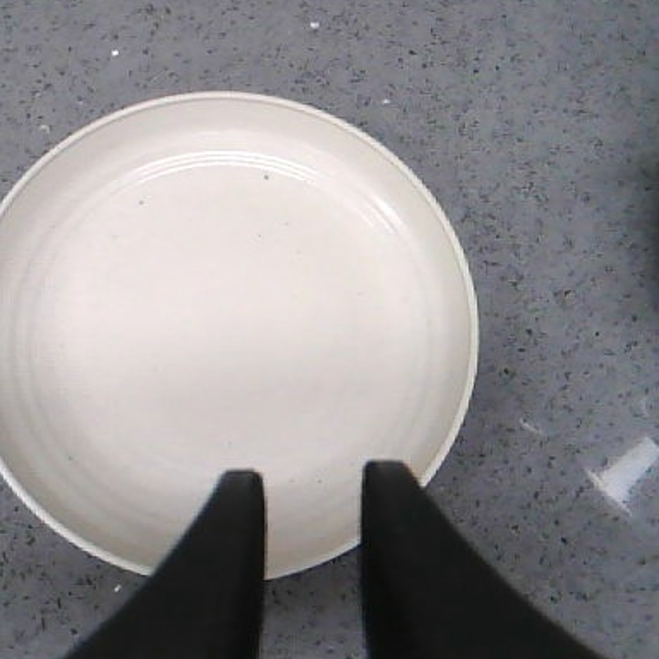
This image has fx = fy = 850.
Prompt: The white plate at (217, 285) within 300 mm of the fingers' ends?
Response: Yes.

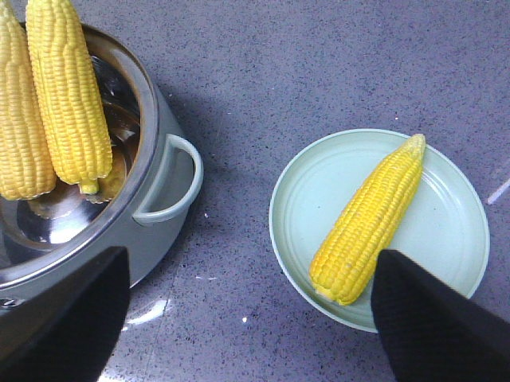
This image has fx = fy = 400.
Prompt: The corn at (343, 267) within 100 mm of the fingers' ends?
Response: No.

